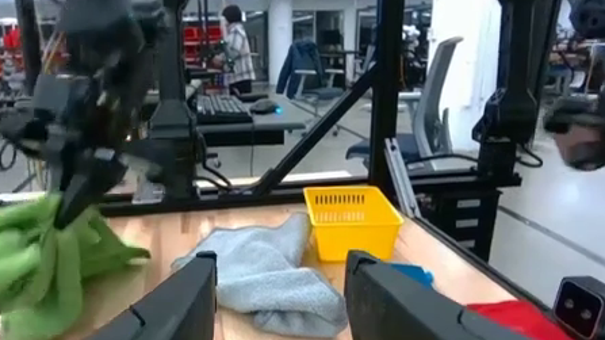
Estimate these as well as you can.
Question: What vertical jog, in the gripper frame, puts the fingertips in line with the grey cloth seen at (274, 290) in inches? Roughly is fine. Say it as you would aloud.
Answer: down by seven inches

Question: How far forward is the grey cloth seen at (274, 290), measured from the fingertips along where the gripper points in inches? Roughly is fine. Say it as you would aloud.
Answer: eleven inches

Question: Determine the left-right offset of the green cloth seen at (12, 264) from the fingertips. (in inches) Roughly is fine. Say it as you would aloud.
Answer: left by eight inches

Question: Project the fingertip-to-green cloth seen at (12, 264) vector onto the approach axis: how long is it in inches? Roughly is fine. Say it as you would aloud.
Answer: nine inches

